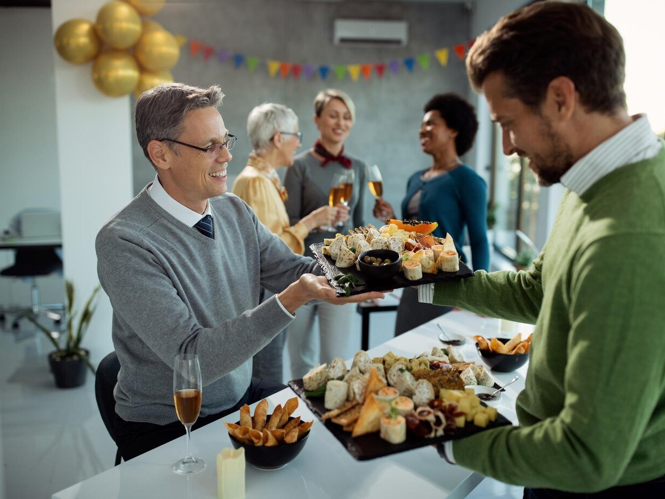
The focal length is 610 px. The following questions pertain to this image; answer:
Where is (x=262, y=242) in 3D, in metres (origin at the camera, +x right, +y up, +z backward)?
(-0.25, 0.02, -2.21)

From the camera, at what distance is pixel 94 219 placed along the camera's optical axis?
14.1 ft

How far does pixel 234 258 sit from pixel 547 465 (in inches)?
49.8

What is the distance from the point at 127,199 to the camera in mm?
4299

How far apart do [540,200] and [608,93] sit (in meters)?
4.05

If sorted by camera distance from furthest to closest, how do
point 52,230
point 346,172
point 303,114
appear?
point 303,114, point 52,230, point 346,172

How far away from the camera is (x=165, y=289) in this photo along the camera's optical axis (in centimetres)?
173

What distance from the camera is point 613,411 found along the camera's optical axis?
1.01 meters

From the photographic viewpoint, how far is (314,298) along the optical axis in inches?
66.6

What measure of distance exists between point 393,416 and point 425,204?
2145 millimetres

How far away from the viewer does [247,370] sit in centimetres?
204

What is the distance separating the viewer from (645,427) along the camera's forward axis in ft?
3.73

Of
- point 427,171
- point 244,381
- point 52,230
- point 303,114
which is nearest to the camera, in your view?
point 244,381

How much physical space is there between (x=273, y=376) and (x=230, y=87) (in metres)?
4.13

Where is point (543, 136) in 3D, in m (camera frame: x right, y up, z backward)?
(0.41, 0.22, -1.19)

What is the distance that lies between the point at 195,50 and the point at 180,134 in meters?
4.83

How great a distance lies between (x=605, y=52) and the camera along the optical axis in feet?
3.62

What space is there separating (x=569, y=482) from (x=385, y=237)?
98cm

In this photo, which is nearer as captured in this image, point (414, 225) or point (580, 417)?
point (580, 417)

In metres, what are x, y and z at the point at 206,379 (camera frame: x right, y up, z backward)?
(-0.34, -0.35, -1.64)

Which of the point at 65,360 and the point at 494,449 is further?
the point at 65,360

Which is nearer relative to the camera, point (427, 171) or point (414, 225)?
point (414, 225)

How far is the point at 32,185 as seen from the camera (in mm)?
6047
